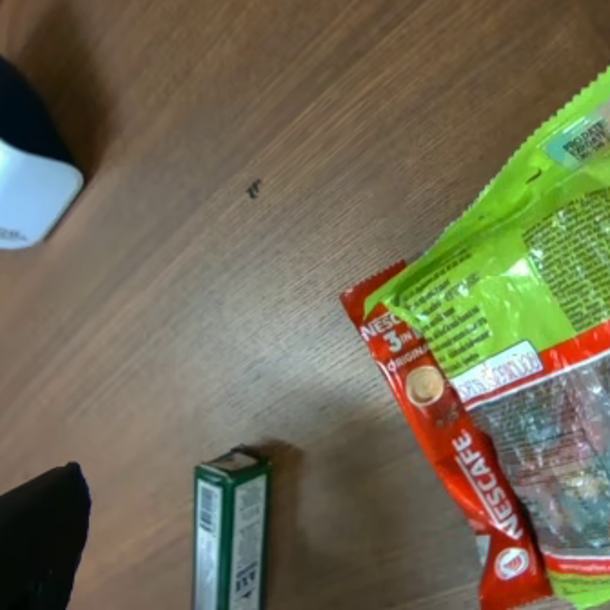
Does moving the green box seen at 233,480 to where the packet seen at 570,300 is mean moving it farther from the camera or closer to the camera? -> closer
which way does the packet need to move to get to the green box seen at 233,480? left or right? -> left
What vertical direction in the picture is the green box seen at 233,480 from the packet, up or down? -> down
